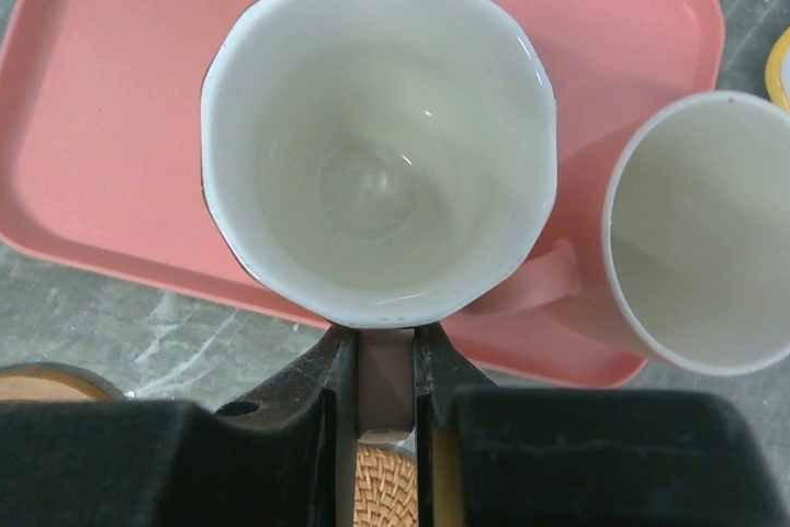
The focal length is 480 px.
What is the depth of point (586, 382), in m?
0.233
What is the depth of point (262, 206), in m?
0.114
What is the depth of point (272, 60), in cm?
10.9
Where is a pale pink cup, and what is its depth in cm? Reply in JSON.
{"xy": [722, 236], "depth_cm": 17.6}
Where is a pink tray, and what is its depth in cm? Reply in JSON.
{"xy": [80, 133], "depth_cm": 19.7}
